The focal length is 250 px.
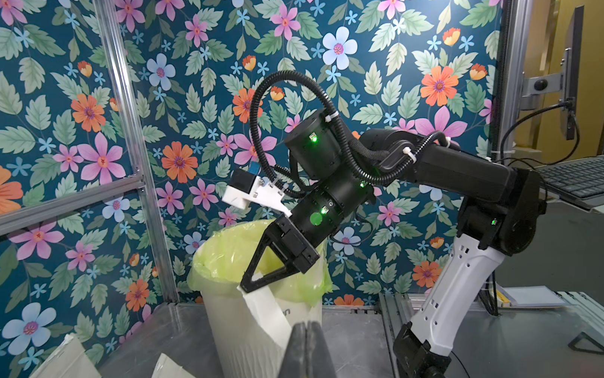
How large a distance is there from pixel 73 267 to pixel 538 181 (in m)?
0.952

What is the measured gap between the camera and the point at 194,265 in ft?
1.540

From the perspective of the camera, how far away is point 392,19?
2.000 ft

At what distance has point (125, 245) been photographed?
0.759 metres

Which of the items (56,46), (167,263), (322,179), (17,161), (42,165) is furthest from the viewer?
(167,263)

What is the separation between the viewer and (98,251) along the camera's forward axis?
67.8 centimetres

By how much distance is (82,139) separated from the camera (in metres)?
0.647

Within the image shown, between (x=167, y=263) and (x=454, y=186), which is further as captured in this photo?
(x=167, y=263)

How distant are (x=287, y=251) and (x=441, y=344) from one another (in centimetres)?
32.5

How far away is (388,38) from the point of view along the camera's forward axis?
621mm

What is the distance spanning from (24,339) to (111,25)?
73.0 cm

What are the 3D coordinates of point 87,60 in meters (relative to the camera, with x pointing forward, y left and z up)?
(0.668, 0.548, 0.307)

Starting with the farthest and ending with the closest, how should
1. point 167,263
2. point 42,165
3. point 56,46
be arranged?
point 167,263 > point 56,46 > point 42,165

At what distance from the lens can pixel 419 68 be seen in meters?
0.625

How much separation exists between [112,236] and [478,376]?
3.187 feet

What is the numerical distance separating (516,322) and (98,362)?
3.665ft

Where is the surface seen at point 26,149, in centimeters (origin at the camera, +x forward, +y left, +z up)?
(53.7, 56.6, 7.6)

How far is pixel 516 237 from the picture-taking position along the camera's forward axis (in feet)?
1.207

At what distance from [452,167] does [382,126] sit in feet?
1.172

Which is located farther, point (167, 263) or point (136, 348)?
point (167, 263)

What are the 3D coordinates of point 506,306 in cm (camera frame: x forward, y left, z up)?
(69.8, -58.9, -31.8)

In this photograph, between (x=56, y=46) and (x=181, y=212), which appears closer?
(x=56, y=46)

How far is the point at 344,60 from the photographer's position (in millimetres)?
650
